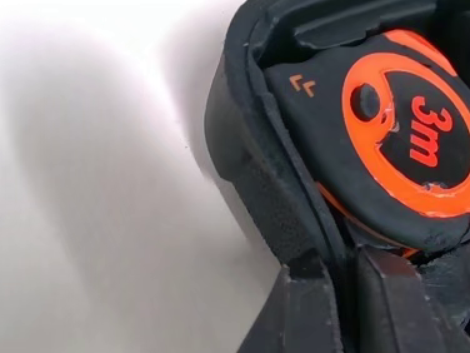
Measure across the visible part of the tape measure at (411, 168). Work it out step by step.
Actual size ≈ 5.3 cm
Edges: (347, 48), (453, 247)
Size in pixels = √((453 - 347)² + (247 - 48)²) = 225 px
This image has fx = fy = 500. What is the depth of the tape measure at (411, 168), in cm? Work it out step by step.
Depth = focal length · actual size / size in pixels = 500 · 5.3 / 225 = 11.8 cm
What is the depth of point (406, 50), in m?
0.126
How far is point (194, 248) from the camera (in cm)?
12.4
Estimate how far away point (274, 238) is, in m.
0.108
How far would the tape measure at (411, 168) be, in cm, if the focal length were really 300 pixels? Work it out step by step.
Depth = focal length · actual size / size in pixels = 300 · 5.3 / 225 = 7.1 cm
